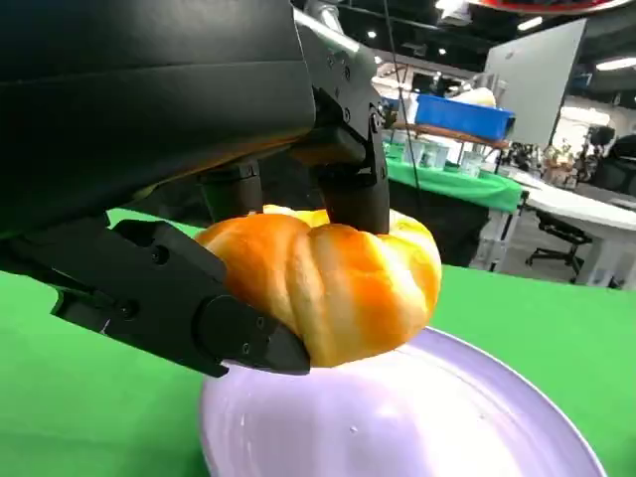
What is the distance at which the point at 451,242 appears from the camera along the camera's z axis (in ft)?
3.166

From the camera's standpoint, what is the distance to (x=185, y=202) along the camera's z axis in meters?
0.915

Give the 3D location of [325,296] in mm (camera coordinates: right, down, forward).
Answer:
(1, 17, 119)

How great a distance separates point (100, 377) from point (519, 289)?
1.497ft

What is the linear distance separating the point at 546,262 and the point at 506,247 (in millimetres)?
2735

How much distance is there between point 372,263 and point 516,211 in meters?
0.934

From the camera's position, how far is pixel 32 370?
21.1 centimetres

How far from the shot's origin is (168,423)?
0.635 ft

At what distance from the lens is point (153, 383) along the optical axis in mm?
218

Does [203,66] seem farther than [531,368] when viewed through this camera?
No

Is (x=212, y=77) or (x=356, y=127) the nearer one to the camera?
(x=212, y=77)

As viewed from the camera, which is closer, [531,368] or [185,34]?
[185,34]

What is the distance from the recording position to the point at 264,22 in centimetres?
7.7

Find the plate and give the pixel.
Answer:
[427,416]

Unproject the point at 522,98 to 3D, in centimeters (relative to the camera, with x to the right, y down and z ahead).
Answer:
(66.8, -47.6, 130.4)

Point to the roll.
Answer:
[339,283]

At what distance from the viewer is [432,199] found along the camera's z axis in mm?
927

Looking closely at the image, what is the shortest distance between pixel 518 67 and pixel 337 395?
1.470m

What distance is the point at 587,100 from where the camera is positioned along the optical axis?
492.3 cm
